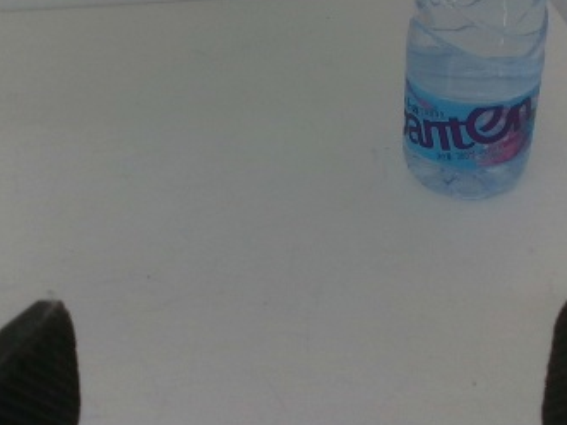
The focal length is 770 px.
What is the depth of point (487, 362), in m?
0.319
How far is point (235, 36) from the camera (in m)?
0.581
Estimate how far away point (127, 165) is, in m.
0.448
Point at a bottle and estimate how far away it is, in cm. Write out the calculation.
Position in the image: (478, 26)
Opposite edges: (414, 12), (545, 31)
Span in pixels = sqrt((545 - 414)^2 + (31 - 12)^2) = 132 px
Physical span ≈ 6.1 cm
Distance = focal length * physical span / span in pixels = 770 * 6.1 / 132 = 35.6 cm
